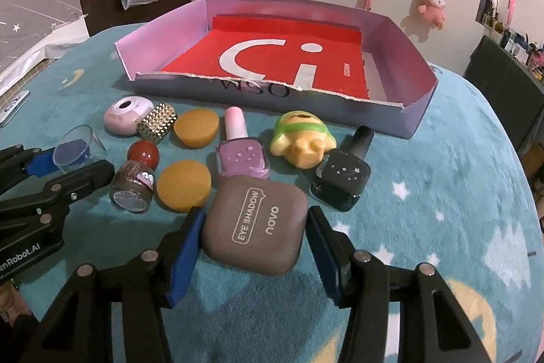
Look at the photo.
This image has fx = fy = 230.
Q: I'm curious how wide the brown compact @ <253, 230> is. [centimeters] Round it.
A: 5 centimeters
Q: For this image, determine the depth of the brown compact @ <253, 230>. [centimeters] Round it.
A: 10 centimeters
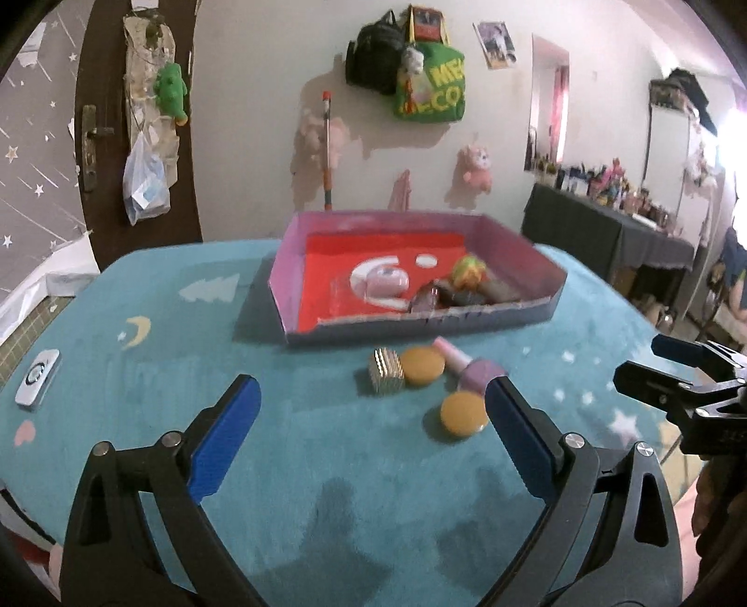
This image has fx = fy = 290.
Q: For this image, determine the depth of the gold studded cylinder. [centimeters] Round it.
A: 22 centimeters
